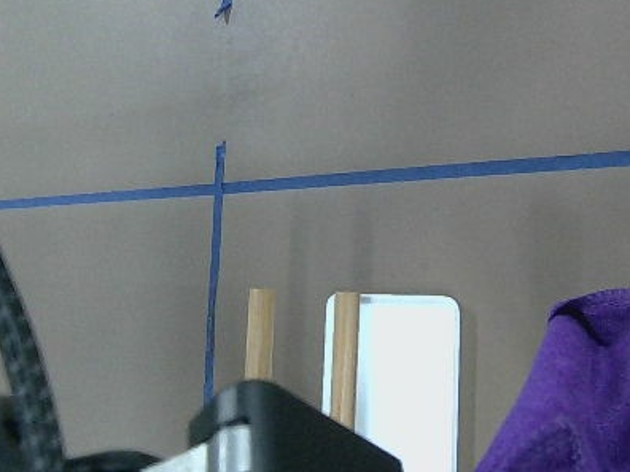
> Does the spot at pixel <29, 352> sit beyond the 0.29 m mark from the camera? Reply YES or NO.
NO
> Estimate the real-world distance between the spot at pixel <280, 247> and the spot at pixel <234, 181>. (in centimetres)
roughly 7.7 cm
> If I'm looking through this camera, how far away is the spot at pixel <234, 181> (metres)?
roughly 0.636 m
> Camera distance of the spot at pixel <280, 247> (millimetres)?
roughly 600 mm
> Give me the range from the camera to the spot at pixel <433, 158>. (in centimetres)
roughly 52.5 cm
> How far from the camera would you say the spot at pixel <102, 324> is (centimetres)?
roughly 71.5 cm
